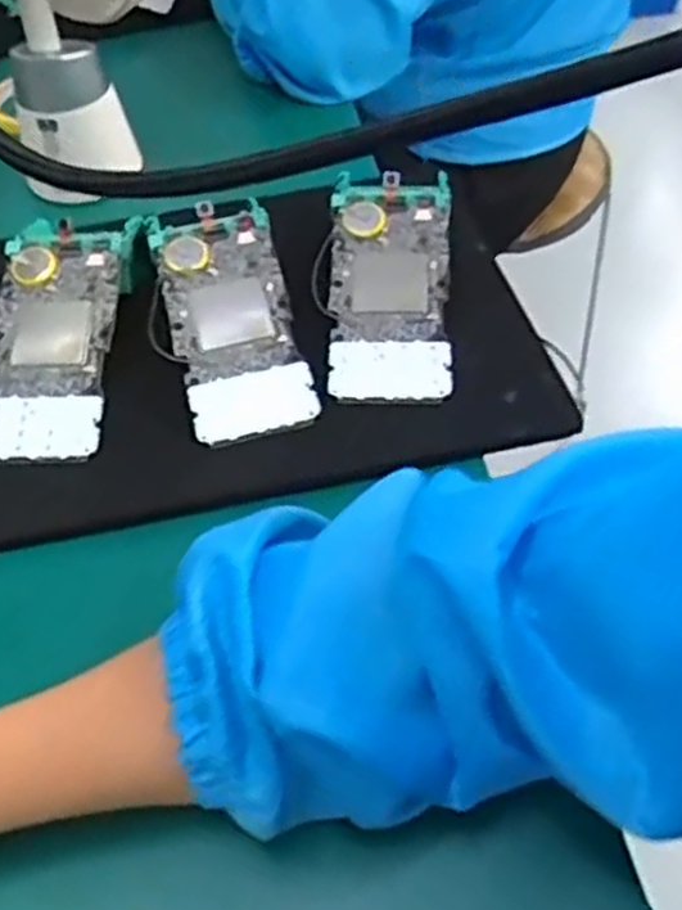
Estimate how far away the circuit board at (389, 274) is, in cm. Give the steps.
Edges: (390, 173), (389, 403)
Physical span: about 13.1 cm
Span in the image = sqrt((390 - 389)^2 + (403 - 173)^2) = 230 px
Focal length: about 920 px
Distance from the camera = focal length * physical span / span in the image = 920 * 13.1 / 230 = 52.4 cm
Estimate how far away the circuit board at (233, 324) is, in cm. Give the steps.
Edges: (201, 203), (266, 435)
Physical span: about 13.5 cm
Span in the image = sqrt((266 - 201)^2 + (435 - 203)^2) = 241 px
Distance from the camera = focal length * physical span / span in the image = 920 * 13.5 / 241 = 51.5 cm
